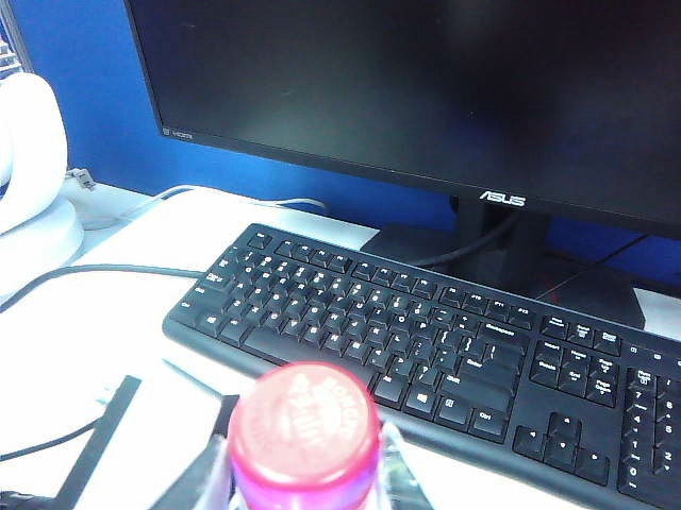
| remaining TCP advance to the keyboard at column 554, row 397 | 18.1 cm. |
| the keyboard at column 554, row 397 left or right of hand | Right. |
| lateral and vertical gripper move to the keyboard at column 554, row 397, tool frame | Right by 15.3 cm; down by 18.6 cm. |
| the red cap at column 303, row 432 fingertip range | 0.6 cm. |
